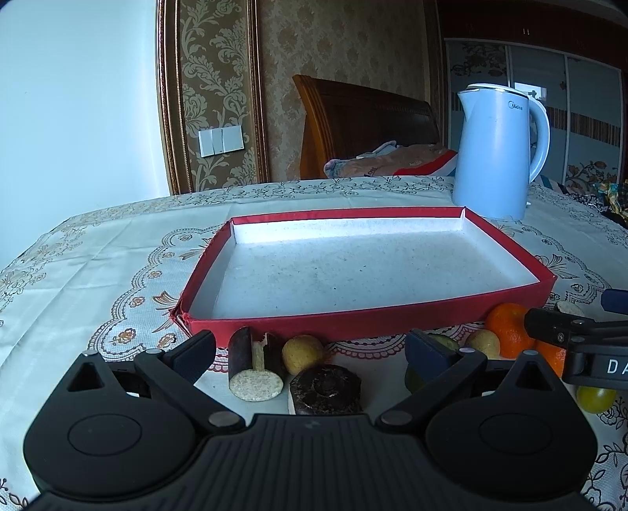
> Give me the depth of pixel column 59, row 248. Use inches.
15.8in or so.
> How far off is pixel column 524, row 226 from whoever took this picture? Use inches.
15.5in, roughly.
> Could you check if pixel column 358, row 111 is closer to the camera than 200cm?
yes
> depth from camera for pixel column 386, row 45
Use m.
Around 1.632m.
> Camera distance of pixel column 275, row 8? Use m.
Roughly 0.914m from the viewpoint.
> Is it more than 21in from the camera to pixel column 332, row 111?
yes
